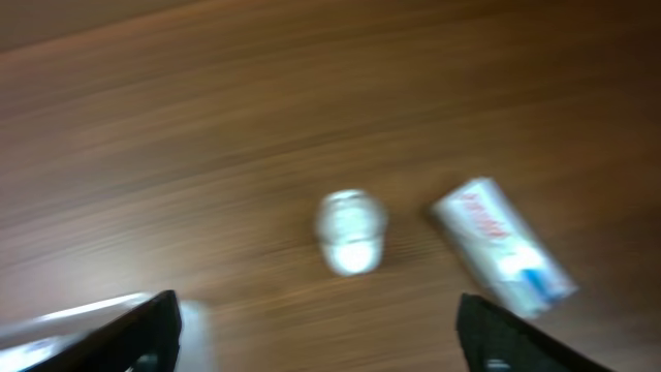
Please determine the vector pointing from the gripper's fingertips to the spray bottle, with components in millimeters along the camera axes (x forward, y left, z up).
(124, -17, 5)
